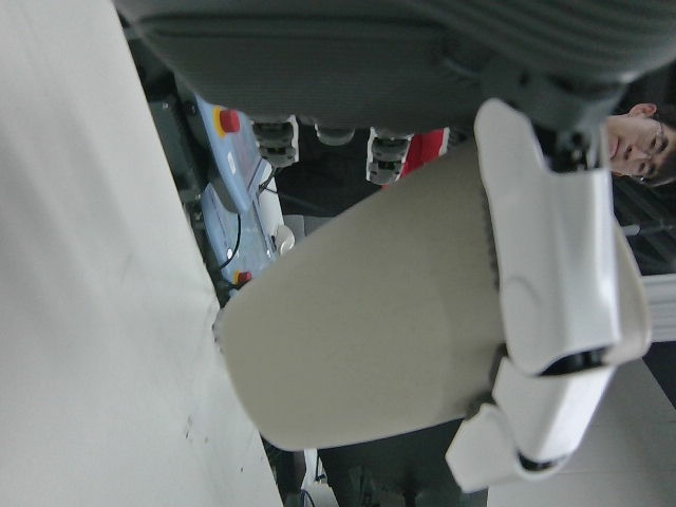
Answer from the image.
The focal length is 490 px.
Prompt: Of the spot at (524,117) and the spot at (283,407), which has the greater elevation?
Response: the spot at (524,117)

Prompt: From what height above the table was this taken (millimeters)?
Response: ~203 millimetres

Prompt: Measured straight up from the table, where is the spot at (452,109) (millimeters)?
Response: ~214 millimetres

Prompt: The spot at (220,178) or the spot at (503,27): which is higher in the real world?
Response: the spot at (503,27)

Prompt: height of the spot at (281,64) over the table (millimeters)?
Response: ~187 millimetres

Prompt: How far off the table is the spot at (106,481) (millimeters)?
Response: ~0 millimetres

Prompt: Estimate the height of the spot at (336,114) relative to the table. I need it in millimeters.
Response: ~194 millimetres

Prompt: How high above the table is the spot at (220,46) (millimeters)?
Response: ~179 millimetres

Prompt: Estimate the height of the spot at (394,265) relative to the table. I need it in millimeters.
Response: ~201 millimetres

